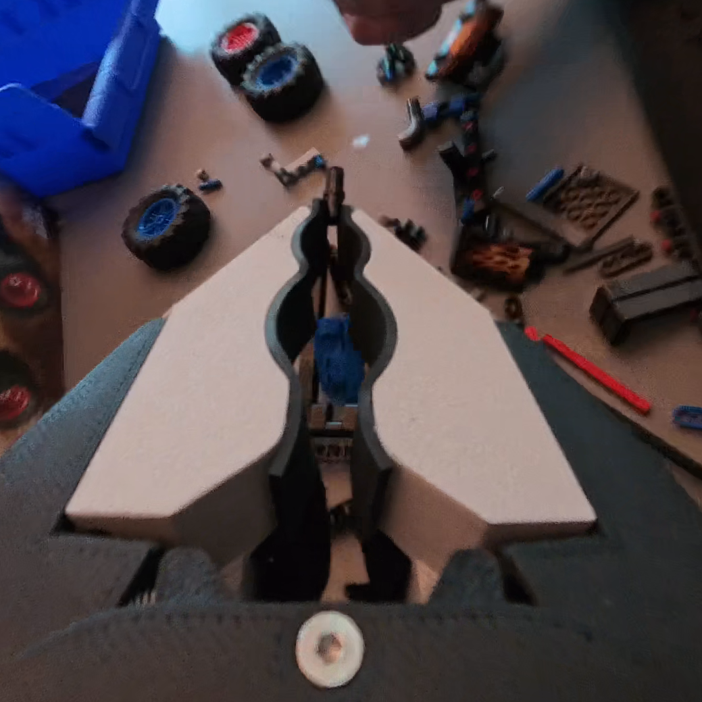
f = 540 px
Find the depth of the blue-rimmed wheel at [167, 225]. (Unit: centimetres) 33.4 cm
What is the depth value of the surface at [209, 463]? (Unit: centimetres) 7.3 cm
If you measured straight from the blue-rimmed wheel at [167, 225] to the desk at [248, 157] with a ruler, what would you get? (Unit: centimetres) 7.8 cm
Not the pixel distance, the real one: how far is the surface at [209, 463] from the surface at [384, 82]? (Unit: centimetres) 33.3 cm
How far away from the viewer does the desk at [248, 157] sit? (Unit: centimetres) 36.4 cm
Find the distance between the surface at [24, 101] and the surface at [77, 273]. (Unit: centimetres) 12.1 cm
